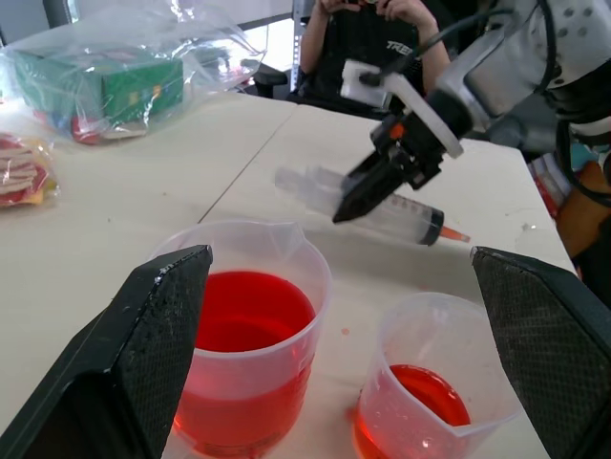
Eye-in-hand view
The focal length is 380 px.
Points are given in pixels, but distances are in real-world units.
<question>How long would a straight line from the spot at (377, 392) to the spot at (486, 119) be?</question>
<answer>217 mm</answer>
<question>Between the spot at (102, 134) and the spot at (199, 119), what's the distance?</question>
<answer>154 mm</answer>
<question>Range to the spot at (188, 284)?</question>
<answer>84 mm</answer>
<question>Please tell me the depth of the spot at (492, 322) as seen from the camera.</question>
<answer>93 mm</answer>
